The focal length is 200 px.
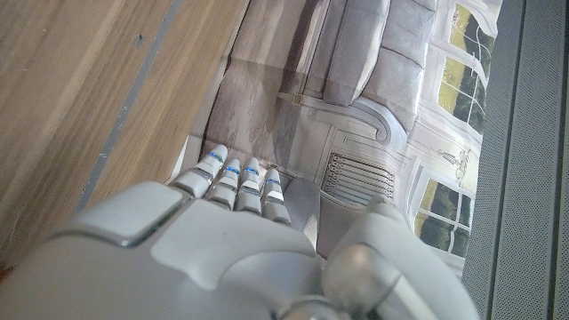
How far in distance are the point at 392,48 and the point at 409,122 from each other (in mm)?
201

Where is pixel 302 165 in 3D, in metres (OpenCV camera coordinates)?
(0.061, 0.003, 0.544)

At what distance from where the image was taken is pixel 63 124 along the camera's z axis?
19.5cm

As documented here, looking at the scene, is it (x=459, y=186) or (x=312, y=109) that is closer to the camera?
(x=312, y=109)

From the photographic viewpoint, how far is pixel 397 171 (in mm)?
529

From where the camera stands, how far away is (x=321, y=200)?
54.1 cm

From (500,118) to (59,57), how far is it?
6.224 feet

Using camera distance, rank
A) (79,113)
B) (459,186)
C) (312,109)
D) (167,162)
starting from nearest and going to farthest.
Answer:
1. (79,113)
2. (167,162)
3. (312,109)
4. (459,186)

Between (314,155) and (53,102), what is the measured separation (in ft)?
1.515

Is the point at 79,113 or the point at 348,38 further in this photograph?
the point at 348,38

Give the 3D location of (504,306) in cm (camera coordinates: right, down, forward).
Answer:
(107.1, 62.6, 94.4)

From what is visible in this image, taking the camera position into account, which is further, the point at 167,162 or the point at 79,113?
the point at 167,162

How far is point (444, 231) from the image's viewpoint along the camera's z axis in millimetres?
564

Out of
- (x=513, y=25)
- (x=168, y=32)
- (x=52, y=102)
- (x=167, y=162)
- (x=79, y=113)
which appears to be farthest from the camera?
(x=513, y=25)

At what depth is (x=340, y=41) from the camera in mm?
545

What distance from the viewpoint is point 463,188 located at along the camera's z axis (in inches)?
23.20

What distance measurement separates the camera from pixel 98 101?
0.738 feet

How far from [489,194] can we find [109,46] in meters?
1.713

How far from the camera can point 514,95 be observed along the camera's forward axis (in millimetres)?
1205

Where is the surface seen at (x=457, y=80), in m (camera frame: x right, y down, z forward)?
(0.528, -0.233, 0.589)

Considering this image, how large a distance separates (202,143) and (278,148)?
0.695ft

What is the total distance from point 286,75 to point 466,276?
1.417 meters

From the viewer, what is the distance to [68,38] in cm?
17.3
